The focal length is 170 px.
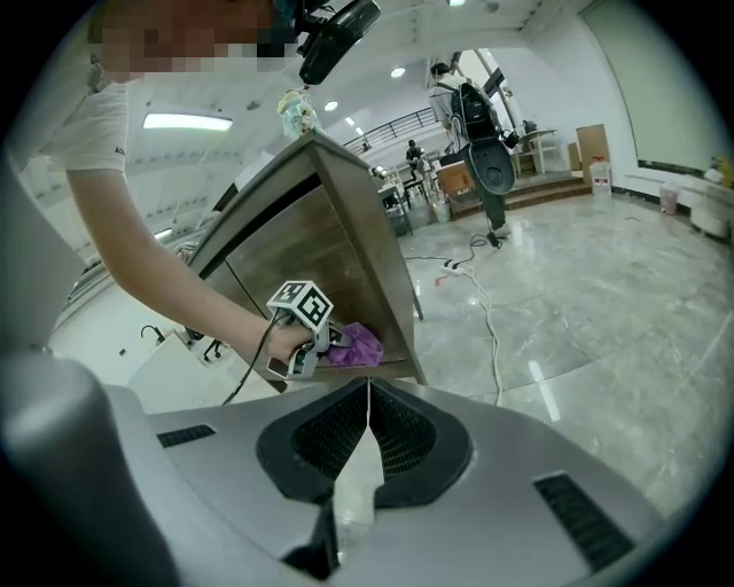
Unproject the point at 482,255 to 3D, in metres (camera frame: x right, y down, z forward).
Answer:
(0.861, -0.287, 1.148)

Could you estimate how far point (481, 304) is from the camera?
2.508 ft

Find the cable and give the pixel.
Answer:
(486, 306)

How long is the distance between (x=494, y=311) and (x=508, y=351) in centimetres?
23.2

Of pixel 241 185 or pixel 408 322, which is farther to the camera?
pixel 241 185

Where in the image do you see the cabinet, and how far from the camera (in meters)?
[334, 241], 0.314 meters

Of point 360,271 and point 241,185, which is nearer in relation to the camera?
point 360,271

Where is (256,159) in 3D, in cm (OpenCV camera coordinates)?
(-219.1, -264.6, 258.8)

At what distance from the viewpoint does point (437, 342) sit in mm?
701

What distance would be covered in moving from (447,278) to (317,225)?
101.4cm

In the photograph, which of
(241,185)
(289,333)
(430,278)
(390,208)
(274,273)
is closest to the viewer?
(289,333)

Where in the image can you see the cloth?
(359, 344)

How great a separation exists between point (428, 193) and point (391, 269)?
304.6 cm

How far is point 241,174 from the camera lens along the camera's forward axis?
2844 mm

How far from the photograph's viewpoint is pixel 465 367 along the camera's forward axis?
21.58 inches

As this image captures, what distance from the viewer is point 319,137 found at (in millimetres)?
229

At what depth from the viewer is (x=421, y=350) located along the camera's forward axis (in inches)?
27.63

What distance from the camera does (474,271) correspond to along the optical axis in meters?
1.01

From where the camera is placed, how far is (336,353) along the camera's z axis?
36.1 cm

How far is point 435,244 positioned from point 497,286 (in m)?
1.03
